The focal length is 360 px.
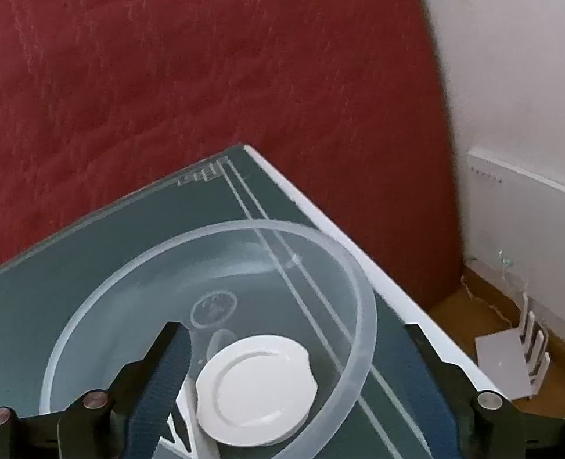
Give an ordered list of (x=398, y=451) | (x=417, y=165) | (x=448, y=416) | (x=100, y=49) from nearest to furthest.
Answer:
(x=448, y=416) → (x=398, y=451) → (x=100, y=49) → (x=417, y=165)

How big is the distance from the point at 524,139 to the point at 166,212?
2.207ft

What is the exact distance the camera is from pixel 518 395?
668 mm

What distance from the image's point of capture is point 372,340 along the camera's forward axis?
0.506 feet

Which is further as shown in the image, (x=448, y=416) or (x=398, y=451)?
(x=398, y=451)

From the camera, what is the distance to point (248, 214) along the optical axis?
1.204ft

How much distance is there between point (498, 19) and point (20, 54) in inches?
33.80

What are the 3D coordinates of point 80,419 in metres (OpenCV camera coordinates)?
(-0.045, 0.042, 0.063)

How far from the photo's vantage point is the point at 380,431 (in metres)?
0.145

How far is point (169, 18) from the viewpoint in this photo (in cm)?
50.4

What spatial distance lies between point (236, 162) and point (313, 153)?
22.5 cm

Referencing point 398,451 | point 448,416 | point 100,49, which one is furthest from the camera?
point 100,49

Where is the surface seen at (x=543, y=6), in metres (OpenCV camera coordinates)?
(0.437, -0.380, 0.398)

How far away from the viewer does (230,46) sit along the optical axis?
1.831 feet

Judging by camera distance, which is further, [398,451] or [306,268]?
[306,268]

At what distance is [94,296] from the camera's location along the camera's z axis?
255mm

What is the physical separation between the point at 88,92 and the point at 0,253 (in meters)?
0.350

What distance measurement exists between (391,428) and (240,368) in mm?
84

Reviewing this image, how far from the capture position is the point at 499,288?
33.33 inches

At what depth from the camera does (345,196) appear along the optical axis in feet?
2.452

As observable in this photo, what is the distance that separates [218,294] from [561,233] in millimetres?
697

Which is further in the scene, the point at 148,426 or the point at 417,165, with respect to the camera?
the point at 417,165

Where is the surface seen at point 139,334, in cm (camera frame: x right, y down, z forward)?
(-11.0, 8.0, 25.1)
